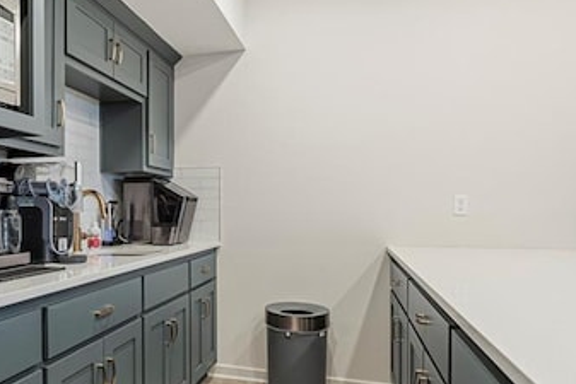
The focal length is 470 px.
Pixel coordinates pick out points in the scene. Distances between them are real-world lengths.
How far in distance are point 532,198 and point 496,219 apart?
8.2 inches

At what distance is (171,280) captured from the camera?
7.48 feet

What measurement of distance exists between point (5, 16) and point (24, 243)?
852mm

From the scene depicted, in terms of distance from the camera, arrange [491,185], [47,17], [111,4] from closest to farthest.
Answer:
[47,17]
[111,4]
[491,185]

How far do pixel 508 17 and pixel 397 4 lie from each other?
60cm

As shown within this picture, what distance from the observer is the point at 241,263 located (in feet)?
10.1

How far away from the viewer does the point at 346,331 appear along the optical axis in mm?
2993

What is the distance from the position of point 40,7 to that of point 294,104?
5.91ft

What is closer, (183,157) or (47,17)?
(47,17)

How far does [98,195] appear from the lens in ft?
8.18

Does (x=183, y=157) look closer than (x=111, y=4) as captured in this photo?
No

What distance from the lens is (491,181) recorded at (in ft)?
9.46

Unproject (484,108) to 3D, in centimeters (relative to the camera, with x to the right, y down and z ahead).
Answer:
(107, -46, 290)

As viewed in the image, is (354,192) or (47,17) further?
(354,192)

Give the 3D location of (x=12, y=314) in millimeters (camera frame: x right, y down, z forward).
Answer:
(-721, 323, 1132)

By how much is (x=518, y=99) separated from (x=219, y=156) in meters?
1.75

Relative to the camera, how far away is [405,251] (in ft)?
8.59

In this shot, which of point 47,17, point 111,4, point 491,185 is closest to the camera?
point 47,17

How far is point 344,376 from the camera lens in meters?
2.99

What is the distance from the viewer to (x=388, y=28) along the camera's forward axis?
3003 mm

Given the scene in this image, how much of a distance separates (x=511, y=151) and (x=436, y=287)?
1.73 meters

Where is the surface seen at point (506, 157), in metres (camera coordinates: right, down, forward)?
(1.17, -0.18, 2.87)

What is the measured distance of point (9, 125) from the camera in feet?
4.43
